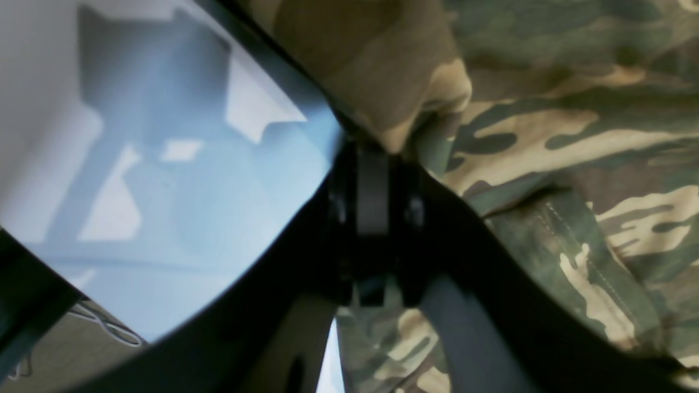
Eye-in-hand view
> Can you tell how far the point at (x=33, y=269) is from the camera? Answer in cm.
~21.8 cm
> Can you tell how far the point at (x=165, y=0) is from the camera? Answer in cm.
~12.4 cm
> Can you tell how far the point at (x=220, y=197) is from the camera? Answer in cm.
~15.3 cm
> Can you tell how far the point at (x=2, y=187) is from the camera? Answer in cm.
~14.8 cm
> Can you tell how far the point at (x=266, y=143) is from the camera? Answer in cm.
~14.5 cm
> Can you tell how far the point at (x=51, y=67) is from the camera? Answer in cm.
~13.1 cm
